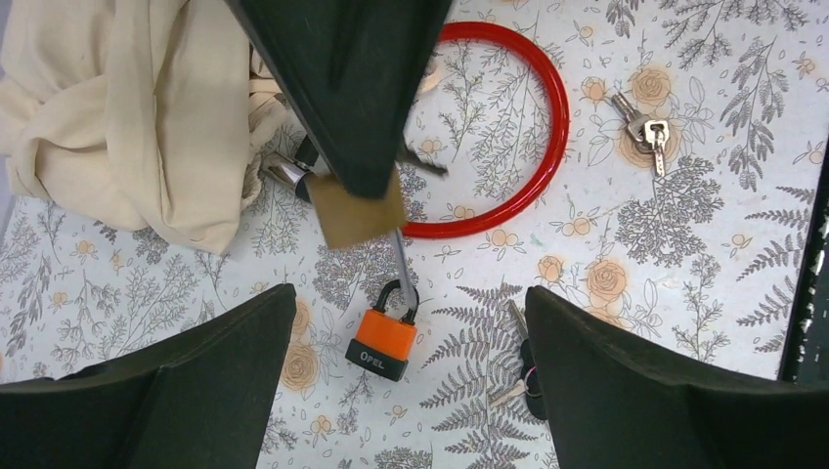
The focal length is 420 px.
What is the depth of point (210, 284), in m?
0.379
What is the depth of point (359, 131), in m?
0.119
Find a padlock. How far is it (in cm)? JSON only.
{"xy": [381, 344], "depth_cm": 31.4}
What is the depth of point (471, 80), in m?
0.340
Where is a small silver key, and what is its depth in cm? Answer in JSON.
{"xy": [657, 134], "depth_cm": 29.8}
